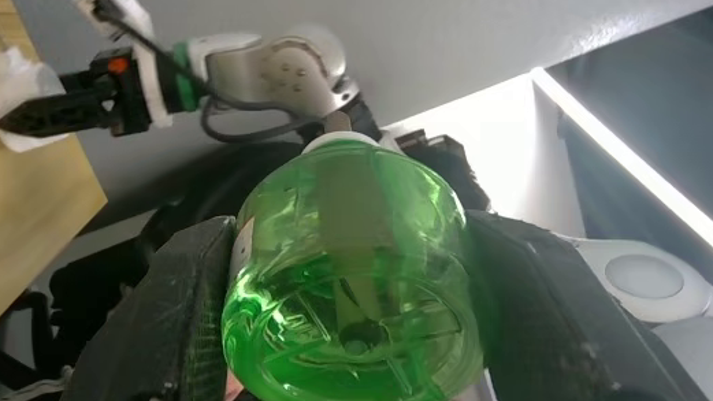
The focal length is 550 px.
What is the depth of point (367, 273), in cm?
7.6
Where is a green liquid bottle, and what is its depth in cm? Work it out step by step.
Position in the image: (346, 277)
Opposite edges: (227, 294), (466, 264)
Apparent size = sqrt((466 - 227)**2 + (294 - 264)**2) = 241 px
Real size ~ 3.5 cm
Depth = focal length * real size / apparent size = 550 * 3.5 / 241 = 8.0 cm
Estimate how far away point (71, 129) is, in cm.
40.4
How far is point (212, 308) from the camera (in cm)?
7.9
